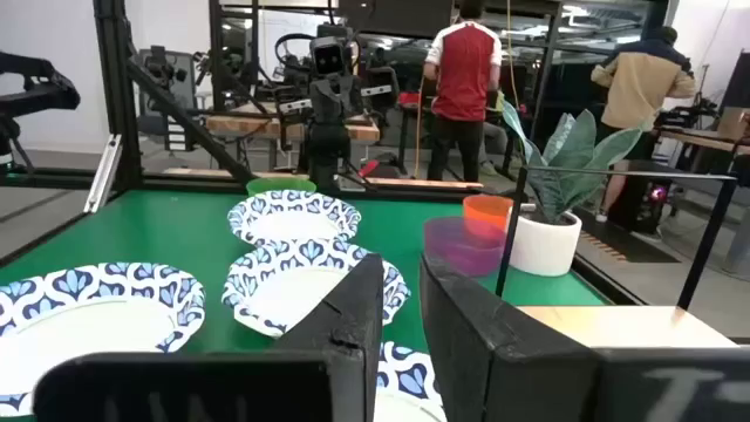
From the fingertips, the distance to the purple bowl at pixel (x=466, y=251) comes to forty-two centimetres.
